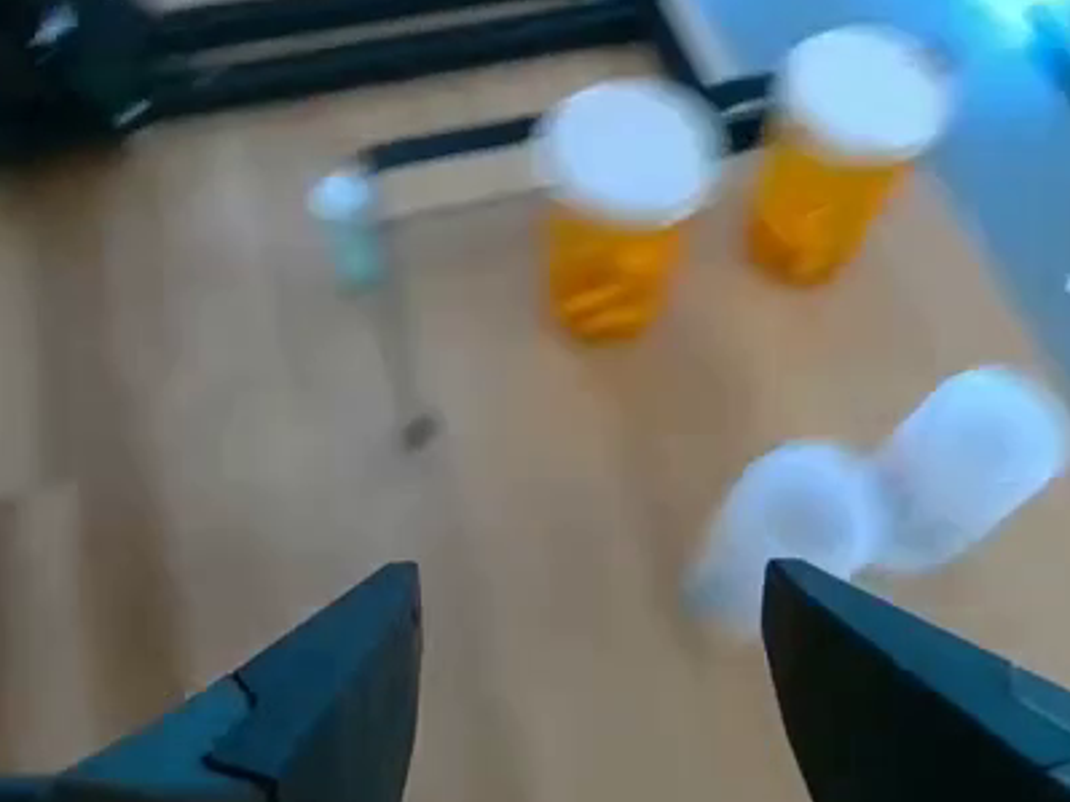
[request] Edge to edge, how wide is the white cap at x=628, y=138?
[reply] approx. 4.7 cm
[request] Quick one: is the orange vial at x=862, y=105 under 6.3 cm wide? Return a boolean.
[reply] true
[request] What distance separates the orange vial at x=862, y=105 from the camera?
[reply] approx. 23.0 cm
